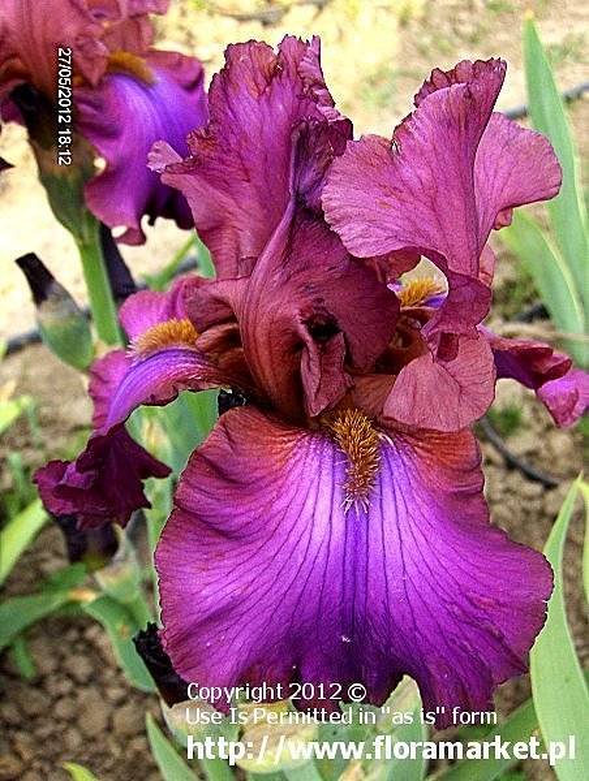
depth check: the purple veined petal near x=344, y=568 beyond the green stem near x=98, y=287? No.
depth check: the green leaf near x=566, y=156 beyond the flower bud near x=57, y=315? Yes.
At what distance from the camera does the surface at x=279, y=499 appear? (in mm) 273 millimeters.
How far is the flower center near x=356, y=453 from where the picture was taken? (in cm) 27.7 centimeters.
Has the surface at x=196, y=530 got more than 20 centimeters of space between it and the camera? Yes.
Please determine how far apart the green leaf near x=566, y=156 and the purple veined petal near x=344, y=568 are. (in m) 0.237 meters.
